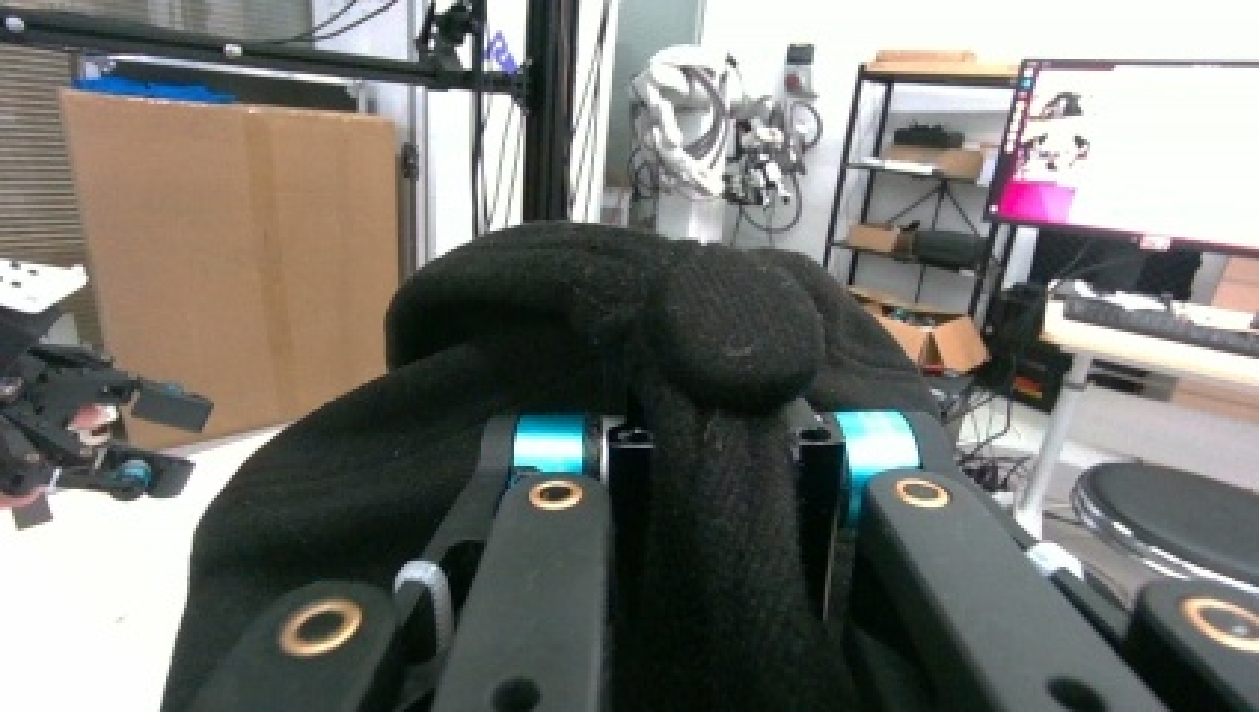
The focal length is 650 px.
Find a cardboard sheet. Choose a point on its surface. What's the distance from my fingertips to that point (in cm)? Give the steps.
Where the fingertips would meet: pixel (680, 392), depth ≈ 11.2 cm
Cardboard sheet: pixel (224, 268), depth ≈ 157.7 cm
Forward = object depth - fingertip depth = 157.7 - 11.2 = 146.5 cm
Right of the fingertips ≈ -100.5 cm
Down from the fingertips ≈ -22.0 cm
Straight-line distance = sqrt(forward^2 + right^2 + down^2) = sqrt(146.5^2 + (-100.5)^2 + (-22.0)^2) = 179.0 cm
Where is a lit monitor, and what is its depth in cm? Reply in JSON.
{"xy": [1135, 146], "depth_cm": 137.9}
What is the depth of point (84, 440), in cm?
32.7
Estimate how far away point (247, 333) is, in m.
1.649
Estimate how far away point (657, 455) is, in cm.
7.9
